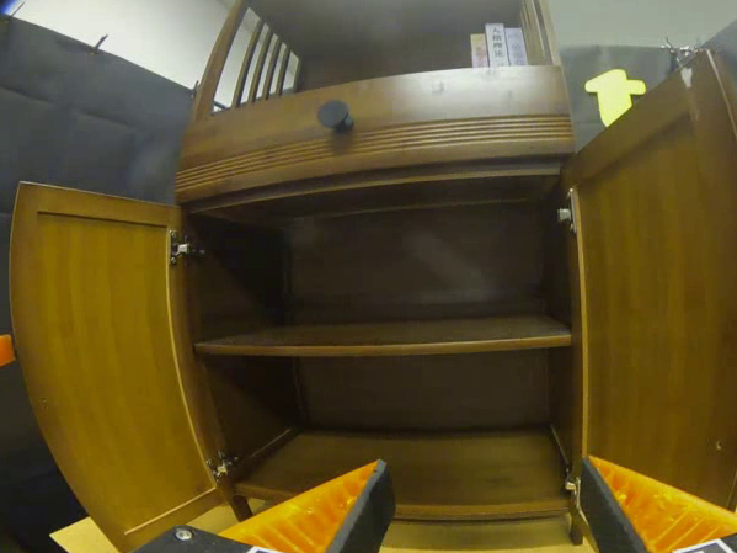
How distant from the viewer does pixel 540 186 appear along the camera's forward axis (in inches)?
19.77

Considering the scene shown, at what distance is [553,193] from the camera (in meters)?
0.51

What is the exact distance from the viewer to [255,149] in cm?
51.1

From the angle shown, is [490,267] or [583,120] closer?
[490,267]

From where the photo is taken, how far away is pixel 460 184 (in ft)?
1.57

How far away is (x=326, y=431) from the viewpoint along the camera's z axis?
0.84 meters

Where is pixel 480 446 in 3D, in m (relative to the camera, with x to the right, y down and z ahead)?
(0.203, 0.383, 0.693)

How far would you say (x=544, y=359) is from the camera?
74.1 centimetres

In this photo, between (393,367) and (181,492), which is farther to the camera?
(393,367)

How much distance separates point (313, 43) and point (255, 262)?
611 millimetres

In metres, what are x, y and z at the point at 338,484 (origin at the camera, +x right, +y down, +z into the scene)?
(-0.016, 0.085, 0.127)

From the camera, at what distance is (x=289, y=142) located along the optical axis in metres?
0.50

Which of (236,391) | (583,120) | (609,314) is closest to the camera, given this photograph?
(609,314)

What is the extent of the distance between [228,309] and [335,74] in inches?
25.91

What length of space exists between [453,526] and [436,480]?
11.0cm

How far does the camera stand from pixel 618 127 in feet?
0.86

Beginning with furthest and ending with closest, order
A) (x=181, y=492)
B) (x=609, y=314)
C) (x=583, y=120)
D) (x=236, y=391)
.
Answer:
1. (x=583, y=120)
2. (x=236, y=391)
3. (x=181, y=492)
4. (x=609, y=314)

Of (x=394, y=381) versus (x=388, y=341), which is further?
(x=394, y=381)

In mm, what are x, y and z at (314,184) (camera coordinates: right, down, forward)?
(-74, -131, 493)

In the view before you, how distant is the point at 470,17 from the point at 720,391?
3.001 feet

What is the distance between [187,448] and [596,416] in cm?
57.3

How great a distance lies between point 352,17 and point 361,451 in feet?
3.41

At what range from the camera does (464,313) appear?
2.424 ft
